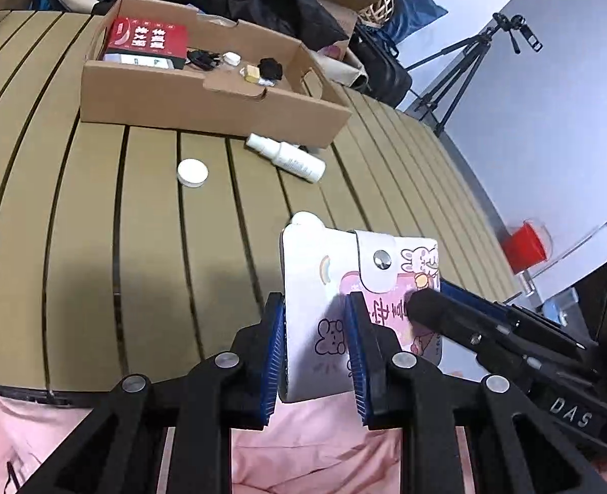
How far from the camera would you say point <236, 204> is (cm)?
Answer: 29.5 cm
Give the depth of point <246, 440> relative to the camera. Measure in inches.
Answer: 7.8 in
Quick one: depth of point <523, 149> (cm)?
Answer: 186.8 cm
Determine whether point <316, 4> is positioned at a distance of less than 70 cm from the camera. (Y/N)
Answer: Y
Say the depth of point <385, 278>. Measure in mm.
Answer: 144 mm
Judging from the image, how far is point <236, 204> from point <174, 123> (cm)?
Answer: 10.8 cm
